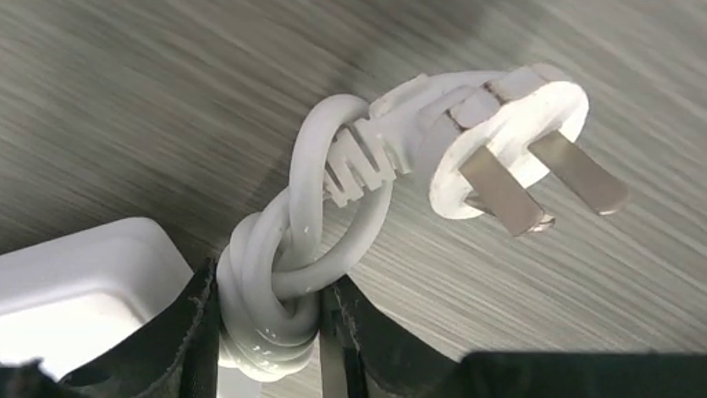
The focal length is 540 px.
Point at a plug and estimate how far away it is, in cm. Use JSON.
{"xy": [477, 137], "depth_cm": 10.1}
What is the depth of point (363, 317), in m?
0.101
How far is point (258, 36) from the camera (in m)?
0.132
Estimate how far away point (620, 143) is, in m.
0.142
